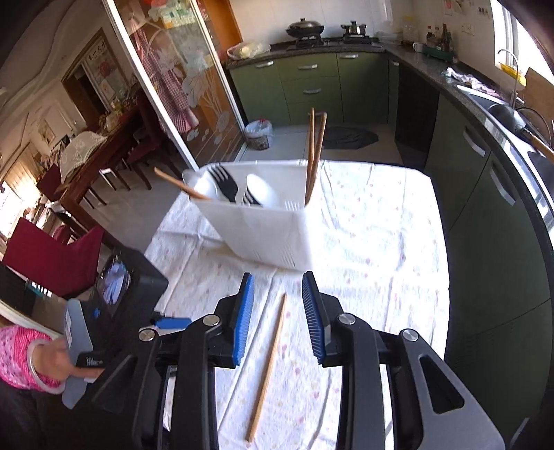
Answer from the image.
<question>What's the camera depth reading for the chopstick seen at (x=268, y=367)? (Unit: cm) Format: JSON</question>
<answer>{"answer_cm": 25}</answer>
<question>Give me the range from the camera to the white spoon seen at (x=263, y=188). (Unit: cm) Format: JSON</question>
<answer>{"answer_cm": 24}</answer>
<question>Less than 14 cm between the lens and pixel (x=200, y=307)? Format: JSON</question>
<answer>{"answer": false}</answer>
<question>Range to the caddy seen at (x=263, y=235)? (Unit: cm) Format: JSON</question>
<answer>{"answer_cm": 25}</answer>
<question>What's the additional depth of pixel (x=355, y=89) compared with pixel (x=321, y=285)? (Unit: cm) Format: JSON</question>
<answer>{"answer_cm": 107}</answer>
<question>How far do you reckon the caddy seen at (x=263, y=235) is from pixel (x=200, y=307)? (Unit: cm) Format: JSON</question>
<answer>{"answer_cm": 18}</answer>
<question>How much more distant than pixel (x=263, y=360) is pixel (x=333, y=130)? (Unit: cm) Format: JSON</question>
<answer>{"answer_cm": 149}</answer>
